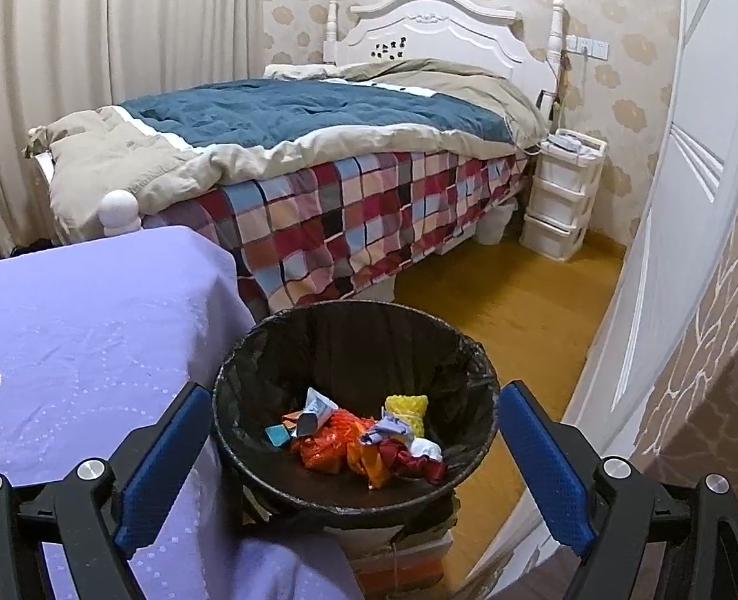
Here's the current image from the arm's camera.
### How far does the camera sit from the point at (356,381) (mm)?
485 millimeters

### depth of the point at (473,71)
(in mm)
1627 millimeters

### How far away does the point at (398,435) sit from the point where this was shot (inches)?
15.2 inches

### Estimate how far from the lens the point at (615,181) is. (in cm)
167.8 centimeters

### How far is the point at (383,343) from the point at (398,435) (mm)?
123 millimeters

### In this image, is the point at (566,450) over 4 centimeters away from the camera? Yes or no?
Yes

